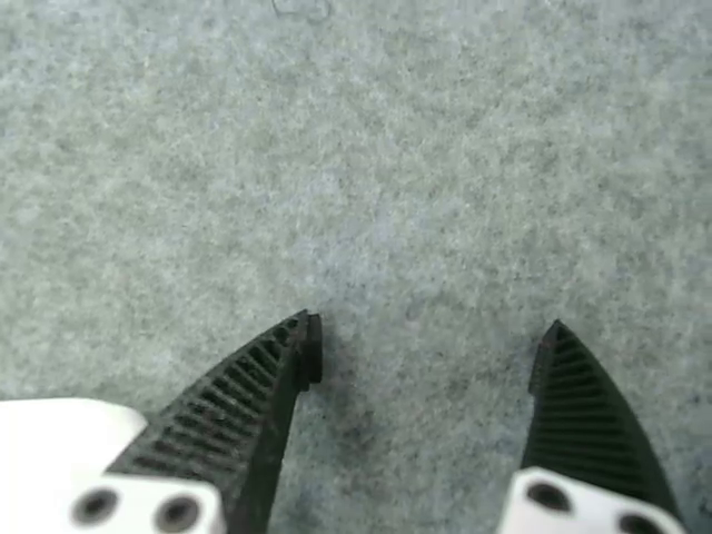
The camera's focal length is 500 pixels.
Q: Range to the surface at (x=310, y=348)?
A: 11.5 cm.
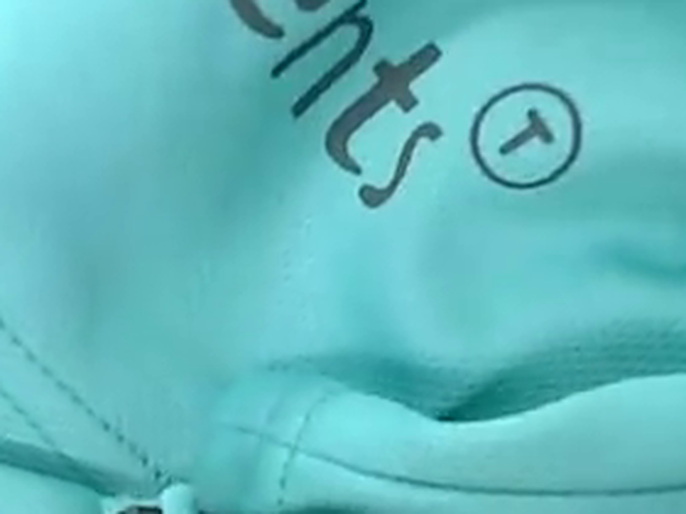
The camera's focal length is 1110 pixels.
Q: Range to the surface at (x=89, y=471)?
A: 13.1 cm.
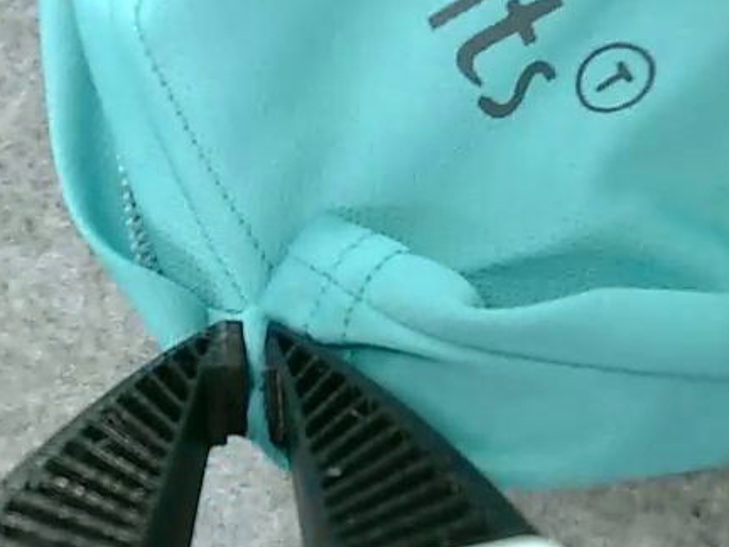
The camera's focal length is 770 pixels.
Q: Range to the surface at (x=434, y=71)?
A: 12.5 cm.
